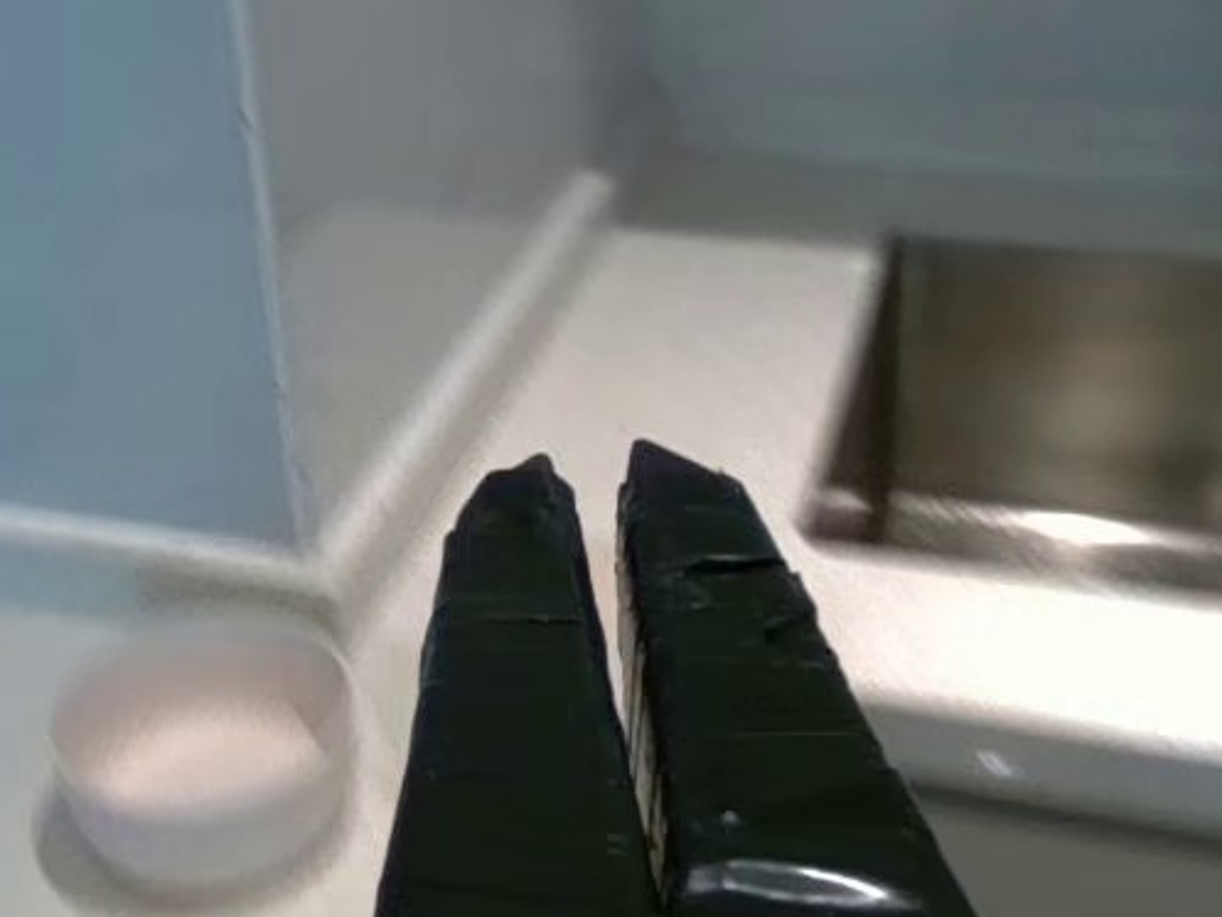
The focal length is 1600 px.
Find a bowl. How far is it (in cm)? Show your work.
Pixel: (205, 721)
Opposite edges: (55, 755), (350, 755)
Size in pixels = 350 - 55 = 295 px
True size: about 11.3 cm
Depth = focal length * true size / size in pixels = 1600 * 11.3 / 295 = 61.3 cm
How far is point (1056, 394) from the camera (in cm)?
107.2
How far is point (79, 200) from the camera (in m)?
0.614
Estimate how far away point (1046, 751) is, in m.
0.628
